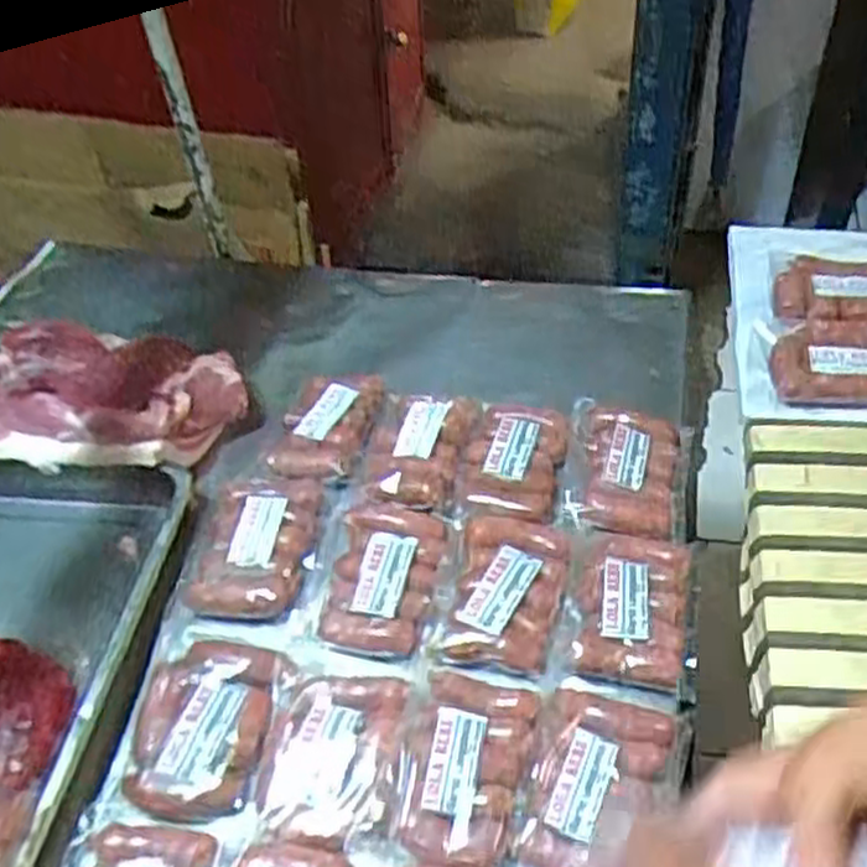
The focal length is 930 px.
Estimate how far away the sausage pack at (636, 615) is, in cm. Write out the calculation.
Edges: (629, 536), (629, 685)
Actual span ≈ 12.0 cm
Apparent span = 685 − 536 = 149 px
Depth = focal length × actual span ÷ apparent span = 930 × 12.0 ÷ 149 = 74.9 cm
